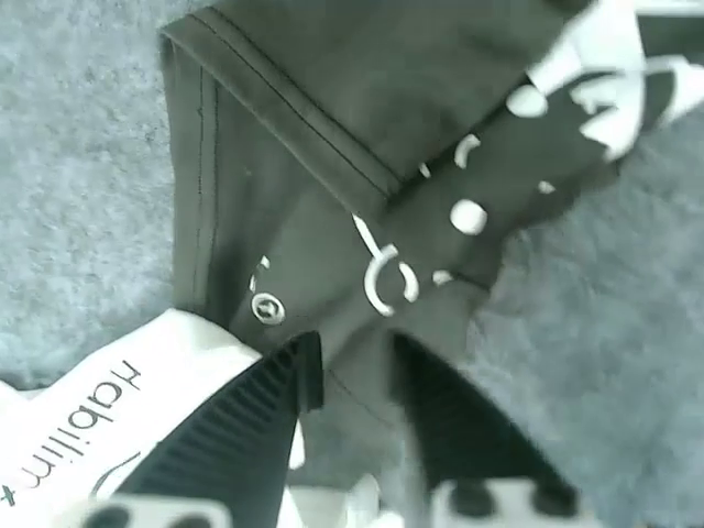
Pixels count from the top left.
estimated depth of pixel (670, 162) - 7.0 in
pixel (230, 287) depth from viewpoint - 7.2 in
distance pixel (288, 403) to pixel (141, 306) - 4.7 in
straight-line distance pixel (21, 261) to pixel (230, 287) - 3.5 in
